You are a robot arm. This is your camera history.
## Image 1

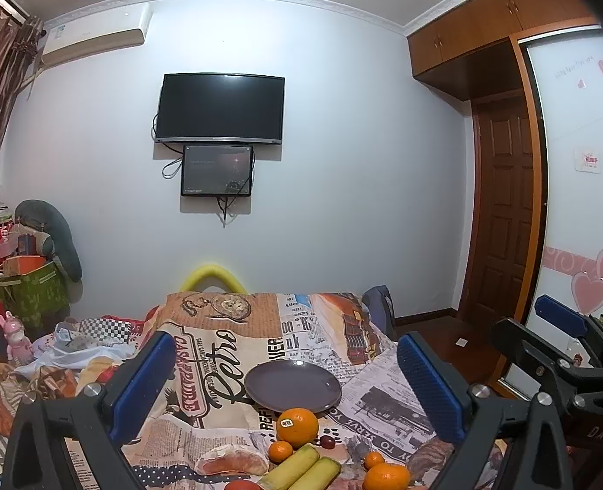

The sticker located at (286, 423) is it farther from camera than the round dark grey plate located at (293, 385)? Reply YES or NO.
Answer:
NO
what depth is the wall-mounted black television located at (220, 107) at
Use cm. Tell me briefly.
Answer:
Estimated at 130.2 cm.
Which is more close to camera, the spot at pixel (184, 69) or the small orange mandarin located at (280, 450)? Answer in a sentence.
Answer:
The small orange mandarin located at (280, 450) is closer to the camera.
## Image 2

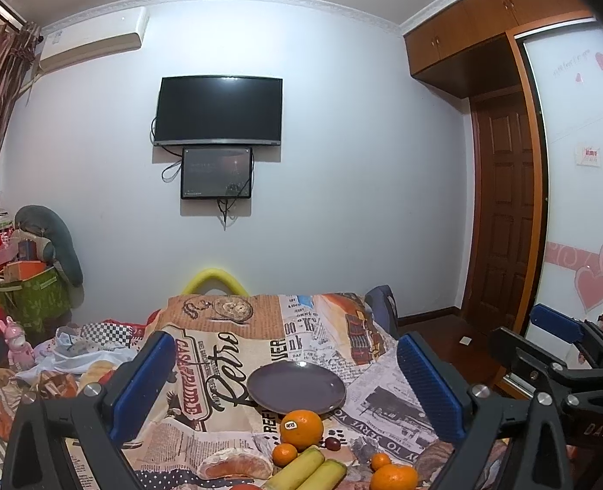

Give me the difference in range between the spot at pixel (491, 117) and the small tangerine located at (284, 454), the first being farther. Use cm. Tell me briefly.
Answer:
By about 134.9 cm.
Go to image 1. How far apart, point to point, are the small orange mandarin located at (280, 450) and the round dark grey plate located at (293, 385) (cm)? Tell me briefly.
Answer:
Close to 20.0 cm.
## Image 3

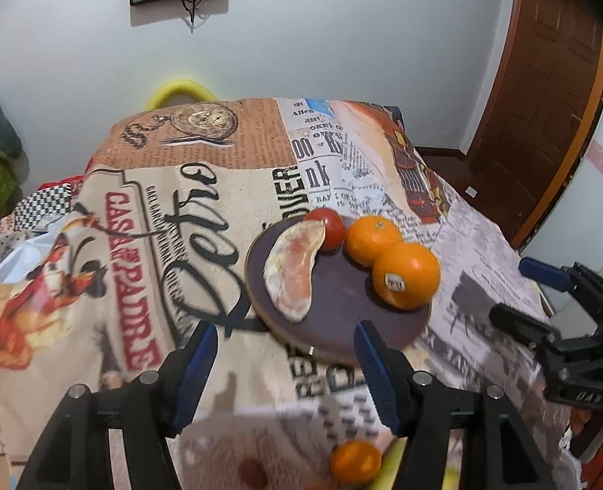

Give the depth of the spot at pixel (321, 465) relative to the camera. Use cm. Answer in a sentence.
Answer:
It's 15.0 cm away.
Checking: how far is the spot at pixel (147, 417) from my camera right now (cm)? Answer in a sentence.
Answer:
I'd estimate 5.2 cm.
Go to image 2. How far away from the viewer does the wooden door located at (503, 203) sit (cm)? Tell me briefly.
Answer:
About 166.3 cm from the camera.
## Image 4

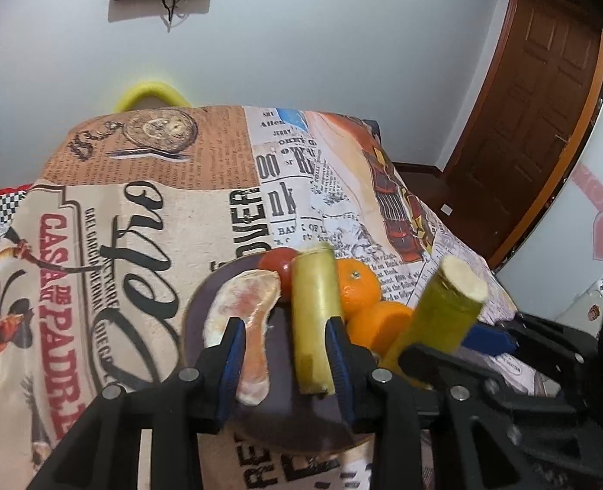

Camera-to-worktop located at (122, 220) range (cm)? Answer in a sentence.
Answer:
The worktop located at (122, 220) sits about 24.8 cm away.
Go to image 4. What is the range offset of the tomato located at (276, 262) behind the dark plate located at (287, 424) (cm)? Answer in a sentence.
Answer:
That's about 7.1 cm.
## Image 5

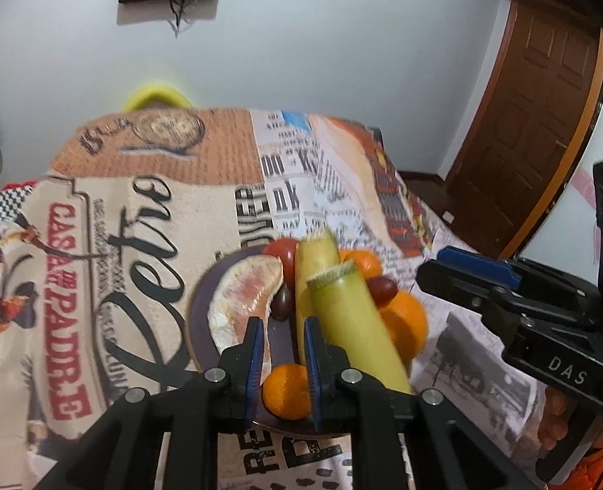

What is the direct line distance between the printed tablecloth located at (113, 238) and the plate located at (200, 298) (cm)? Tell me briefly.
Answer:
About 13.7 cm apart.
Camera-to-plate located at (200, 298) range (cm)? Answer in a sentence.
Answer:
I'd say 19.3 cm.
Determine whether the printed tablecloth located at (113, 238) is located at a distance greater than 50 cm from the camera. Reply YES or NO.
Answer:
NO
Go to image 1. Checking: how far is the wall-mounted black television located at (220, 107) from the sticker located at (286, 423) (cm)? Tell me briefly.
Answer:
Somewhere around 148.5 cm.
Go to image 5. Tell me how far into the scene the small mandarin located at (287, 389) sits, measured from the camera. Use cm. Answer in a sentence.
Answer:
It's 14.0 cm away.
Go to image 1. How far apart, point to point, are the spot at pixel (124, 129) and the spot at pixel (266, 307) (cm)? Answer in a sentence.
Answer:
My estimate is 134.0 cm.
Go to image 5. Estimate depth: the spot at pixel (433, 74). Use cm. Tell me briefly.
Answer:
About 129.7 cm.
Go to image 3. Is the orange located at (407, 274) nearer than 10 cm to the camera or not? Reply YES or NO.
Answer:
NO
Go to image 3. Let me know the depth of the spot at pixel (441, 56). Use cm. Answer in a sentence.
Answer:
It's 119.6 cm away.
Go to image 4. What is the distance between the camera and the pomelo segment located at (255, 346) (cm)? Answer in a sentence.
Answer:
That's 17.6 cm.
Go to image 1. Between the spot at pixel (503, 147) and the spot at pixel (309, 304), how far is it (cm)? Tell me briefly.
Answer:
Looks like 204.5 cm.
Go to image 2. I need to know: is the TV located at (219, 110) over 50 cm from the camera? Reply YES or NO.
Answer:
YES
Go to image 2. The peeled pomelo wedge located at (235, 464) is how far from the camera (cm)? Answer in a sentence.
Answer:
It's 26.1 cm away.
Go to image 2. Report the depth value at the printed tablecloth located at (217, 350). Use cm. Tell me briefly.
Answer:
Around 58.6 cm.
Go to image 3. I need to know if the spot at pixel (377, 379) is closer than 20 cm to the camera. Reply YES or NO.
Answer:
YES
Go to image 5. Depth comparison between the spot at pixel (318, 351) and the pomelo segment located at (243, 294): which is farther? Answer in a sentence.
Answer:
I think the pomelo segment located at (243, 294).
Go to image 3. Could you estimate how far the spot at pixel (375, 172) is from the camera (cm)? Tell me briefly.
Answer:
About 40.4 cm from the camera.
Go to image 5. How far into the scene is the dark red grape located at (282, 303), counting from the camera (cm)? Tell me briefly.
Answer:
20.8 cm, roughly.
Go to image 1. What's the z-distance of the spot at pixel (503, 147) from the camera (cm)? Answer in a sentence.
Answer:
That's 158.9 cm.
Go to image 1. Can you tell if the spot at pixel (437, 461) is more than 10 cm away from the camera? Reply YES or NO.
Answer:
YES
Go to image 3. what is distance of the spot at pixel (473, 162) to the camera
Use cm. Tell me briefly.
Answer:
Depth: 179.6 cm.
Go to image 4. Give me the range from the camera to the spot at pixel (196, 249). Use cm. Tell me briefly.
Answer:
About 26.5 cm.
